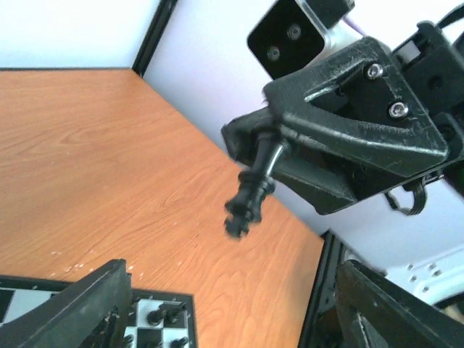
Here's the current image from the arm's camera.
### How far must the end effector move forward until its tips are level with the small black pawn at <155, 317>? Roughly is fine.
16 cm

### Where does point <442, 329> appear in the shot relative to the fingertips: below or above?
below

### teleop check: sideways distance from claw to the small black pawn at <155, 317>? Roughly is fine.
left by 9 cm

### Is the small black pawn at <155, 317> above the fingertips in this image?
no

